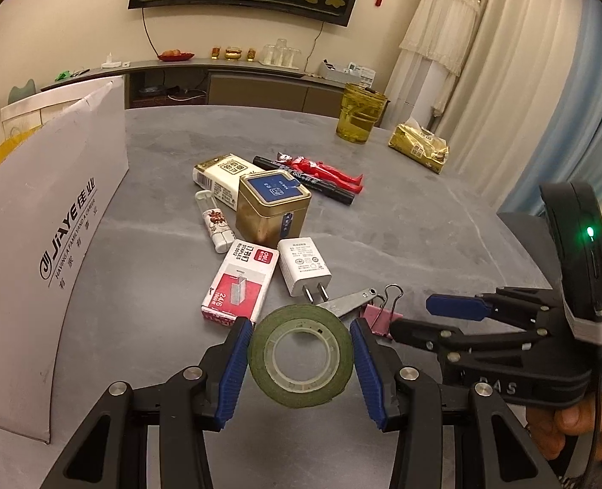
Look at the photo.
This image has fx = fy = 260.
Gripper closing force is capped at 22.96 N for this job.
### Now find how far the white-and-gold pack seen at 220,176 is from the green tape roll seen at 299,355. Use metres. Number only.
0.185

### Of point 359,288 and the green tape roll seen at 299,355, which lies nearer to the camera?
green tape roll seen at 299,355

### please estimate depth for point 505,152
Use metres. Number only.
1.198

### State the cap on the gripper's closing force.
22.96 N

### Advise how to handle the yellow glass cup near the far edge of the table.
Grip it gently around its sides and keep it upright, since glass can crack or slip.

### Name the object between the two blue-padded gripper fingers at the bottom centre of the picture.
It is a roll of green tape.

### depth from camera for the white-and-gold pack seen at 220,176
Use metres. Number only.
0.249

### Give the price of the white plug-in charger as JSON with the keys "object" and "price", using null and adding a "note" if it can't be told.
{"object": "white plug-in charger", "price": null, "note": "The price can't be told from the photo."}

